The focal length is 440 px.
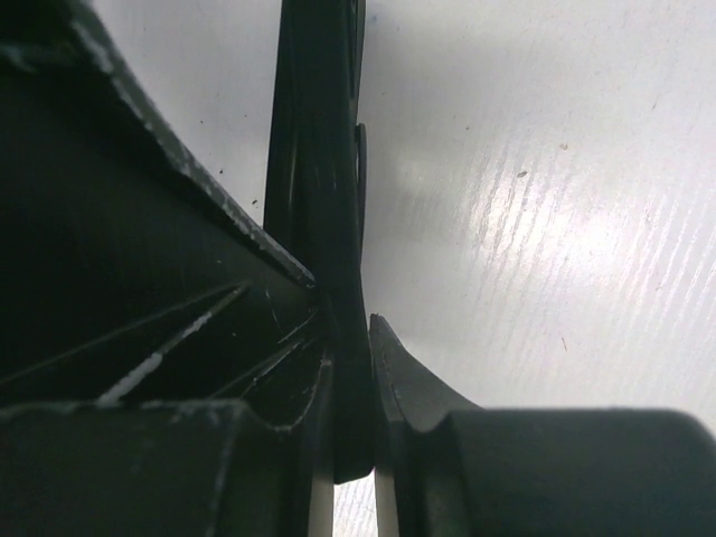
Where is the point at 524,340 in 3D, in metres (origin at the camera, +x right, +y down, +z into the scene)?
(0.066, 0.026, 0.174)

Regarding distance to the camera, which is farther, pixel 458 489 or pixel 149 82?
pixel 149 82

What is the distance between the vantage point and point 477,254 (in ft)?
0.553

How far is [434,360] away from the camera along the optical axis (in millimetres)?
181

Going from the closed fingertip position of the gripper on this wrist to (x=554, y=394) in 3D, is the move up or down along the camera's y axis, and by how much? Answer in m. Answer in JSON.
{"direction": "down", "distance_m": 0.031}

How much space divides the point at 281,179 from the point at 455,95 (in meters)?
0.077

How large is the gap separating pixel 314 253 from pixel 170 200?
0.051m

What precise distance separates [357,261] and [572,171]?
90 mm

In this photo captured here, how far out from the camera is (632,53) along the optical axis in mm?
145

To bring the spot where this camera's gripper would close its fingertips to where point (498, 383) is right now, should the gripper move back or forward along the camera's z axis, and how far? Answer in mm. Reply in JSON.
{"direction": "forward", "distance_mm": 30}

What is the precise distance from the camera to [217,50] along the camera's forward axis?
0.540 feet

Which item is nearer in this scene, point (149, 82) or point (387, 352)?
point (387, 352)

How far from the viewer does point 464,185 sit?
0.535 ft

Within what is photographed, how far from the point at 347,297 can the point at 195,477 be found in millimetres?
93

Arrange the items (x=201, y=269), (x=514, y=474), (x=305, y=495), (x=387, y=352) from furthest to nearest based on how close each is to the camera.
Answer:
(x=387, y=352)
(x=201, y=269)
(x=305, y=495)
(x=514, y=474)

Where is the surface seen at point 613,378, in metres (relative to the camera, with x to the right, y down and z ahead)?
(0.101, 0.041, 0.172)

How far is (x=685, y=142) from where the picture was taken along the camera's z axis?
14.9 centimetres

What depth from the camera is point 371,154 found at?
0.165 meters

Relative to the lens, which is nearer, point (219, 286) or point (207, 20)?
point (219, 286)

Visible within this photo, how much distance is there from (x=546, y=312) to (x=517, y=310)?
0.43 inches

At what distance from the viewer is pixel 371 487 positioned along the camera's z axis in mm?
201

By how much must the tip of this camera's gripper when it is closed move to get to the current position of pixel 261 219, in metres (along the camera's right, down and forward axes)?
(-0.039, -0.040, 0.028)

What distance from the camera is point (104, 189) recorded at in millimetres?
61

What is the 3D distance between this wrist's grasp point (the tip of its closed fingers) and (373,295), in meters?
0.031

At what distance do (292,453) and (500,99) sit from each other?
0.145m

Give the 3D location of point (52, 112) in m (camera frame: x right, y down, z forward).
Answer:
(-0.039, -0.020, 0.054)

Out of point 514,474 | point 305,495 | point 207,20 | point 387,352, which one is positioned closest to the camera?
point 514,474
